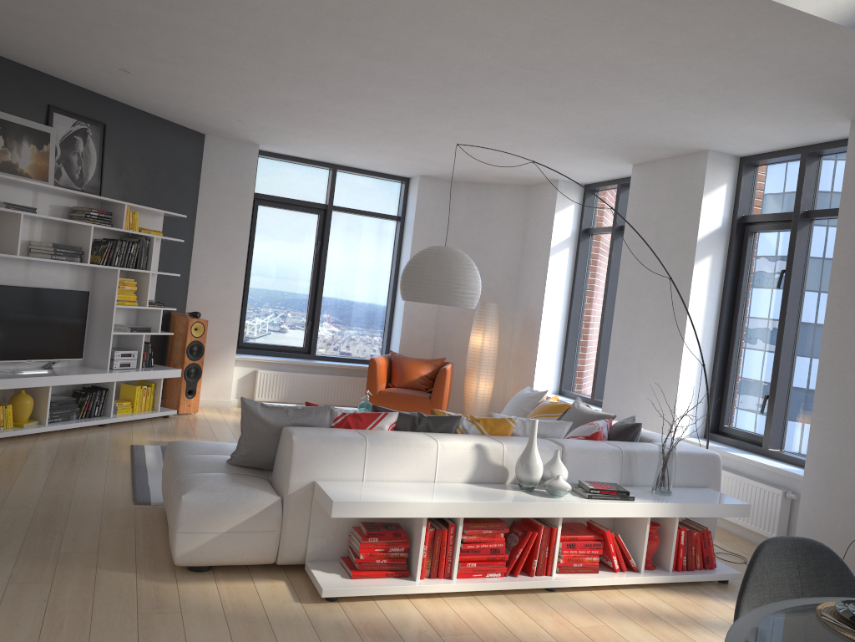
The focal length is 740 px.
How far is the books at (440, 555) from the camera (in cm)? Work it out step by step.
Endpoints: (438, 519), (440, 578)
Actual span ~ 31.1 cm
Span in the image = sqrt((440 - 438)**2 + (578 - 519)**2) = 59 px
Distance = focal length * actual span / span in the image = 740 * 31.1 / 59 = 390.1 cm
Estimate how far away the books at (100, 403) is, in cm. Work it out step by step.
Endpoints: (99, 386), (101, 416)
Actual span ~ 27.6 cm
Span in the image = sqrt((101 - 99)**2 + (416 - 386)**2) = 30 px
Distance = focal length * actual span / span in the image = 740 * 27.6 / 30 = 680.8 cm
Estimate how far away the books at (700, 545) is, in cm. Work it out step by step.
Endpoints: (686, 517), (709, 569)
Actual span ~ 34.5 cm
Span in the image = sqrt((709 - 686)**2 + (569 - 517)**2) = 57 px
Distance = focal length * actual span / span in the image = 740 * 34.5 / 57 = 447.9 cm
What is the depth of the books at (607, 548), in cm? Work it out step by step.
Endpoints: (596, 522), (614, 571)
Actual span ~ 30.0 cm
Span in the image = sqrt((614 - 596)**2 + (571 - 522)**2) = 52 px
Distance = focal length * actual span / span in the image = 740 * 30.0 / 52 = 426.9 cm
